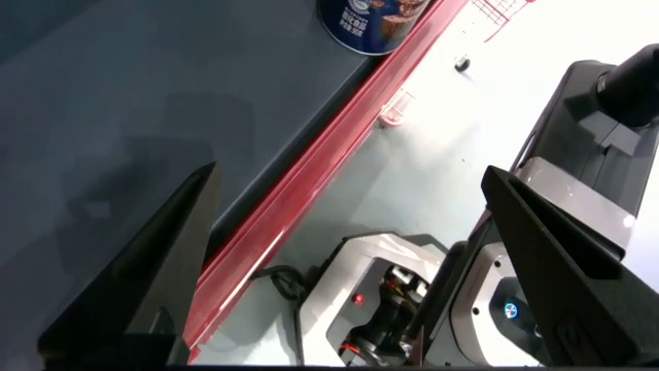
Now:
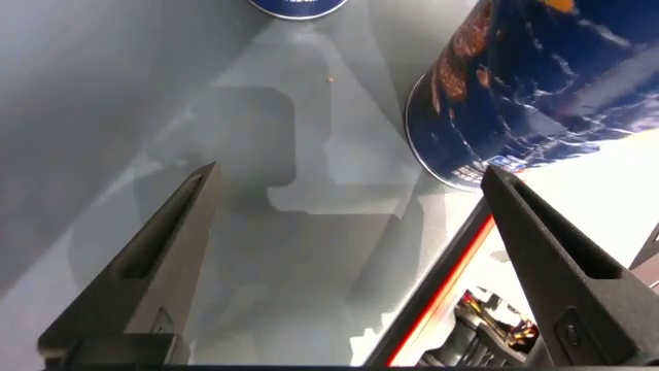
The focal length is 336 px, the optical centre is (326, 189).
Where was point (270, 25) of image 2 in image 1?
out of view
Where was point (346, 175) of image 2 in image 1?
[267, 33]
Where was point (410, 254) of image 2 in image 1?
[314, 90]
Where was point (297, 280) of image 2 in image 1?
[228, 95]
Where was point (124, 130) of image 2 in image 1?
out of view
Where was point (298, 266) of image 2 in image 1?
[229, 86]
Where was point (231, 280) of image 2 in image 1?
[175, 89]
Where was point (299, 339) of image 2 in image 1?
[229, 135]
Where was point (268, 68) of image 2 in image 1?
out of view
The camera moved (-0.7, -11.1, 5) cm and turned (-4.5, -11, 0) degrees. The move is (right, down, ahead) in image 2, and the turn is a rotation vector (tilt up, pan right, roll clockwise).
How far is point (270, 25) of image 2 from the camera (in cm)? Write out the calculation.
Match in image 1: out of view, so can't triangulate
Depth ~ 17.1 cm
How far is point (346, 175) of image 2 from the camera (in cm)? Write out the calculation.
Match in image 1: (267, 33)
Lens distortion: small
Corrected for the turn = (267, 33) rotated by (4.5, 11, 0) degrees = (331, 2)
Disparity in y = 2 - 175 = -173 px
Pixels from centre = 2 - 189 = -187 px
Depth = (focal length * move down - pixels from centre * move ahead) / disparity = (336 * (-11.1) - (-187) * 5) / (-173) = (-3729.6 - (-935)) / (-173) = -2794.6 / (-173) = 16.2 cm
